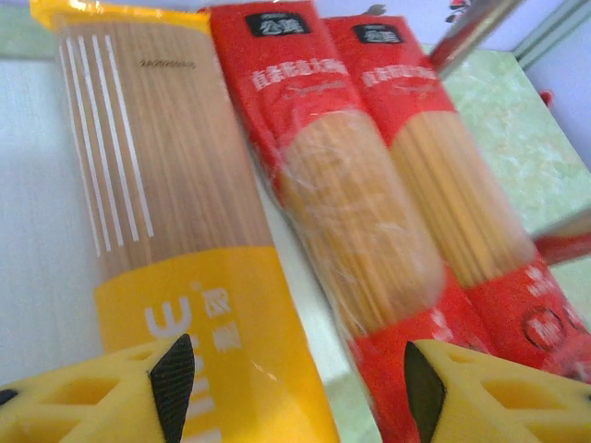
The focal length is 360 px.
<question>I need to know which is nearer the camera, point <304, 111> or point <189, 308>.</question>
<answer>Point <189, 308></answer>
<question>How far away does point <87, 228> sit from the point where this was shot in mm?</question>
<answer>162 mm</answer>
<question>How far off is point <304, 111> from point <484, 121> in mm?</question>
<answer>343 mm</answer>
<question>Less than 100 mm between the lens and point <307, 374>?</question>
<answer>No</answer>
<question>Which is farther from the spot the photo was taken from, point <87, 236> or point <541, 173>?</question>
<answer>Point <541, 173></answer>
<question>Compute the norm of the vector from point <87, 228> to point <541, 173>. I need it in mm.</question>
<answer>493 mm</answer>
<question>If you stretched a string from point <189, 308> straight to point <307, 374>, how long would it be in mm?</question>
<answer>57 mm</answer>
